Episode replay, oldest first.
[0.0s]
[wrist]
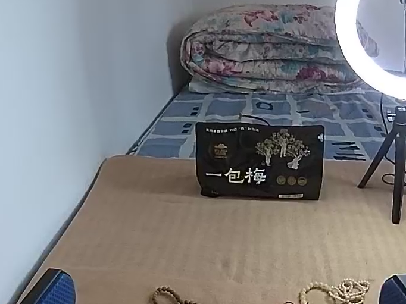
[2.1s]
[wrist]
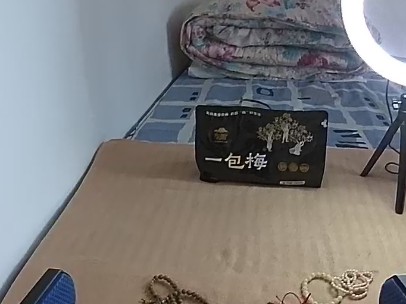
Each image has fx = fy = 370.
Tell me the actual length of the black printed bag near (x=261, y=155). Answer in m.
0.238

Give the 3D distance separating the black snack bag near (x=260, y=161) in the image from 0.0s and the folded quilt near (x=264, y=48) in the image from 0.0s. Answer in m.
0.769

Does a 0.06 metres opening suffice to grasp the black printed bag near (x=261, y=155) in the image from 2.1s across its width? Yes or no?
no

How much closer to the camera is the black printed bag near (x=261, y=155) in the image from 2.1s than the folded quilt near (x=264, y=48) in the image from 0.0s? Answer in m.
0.644

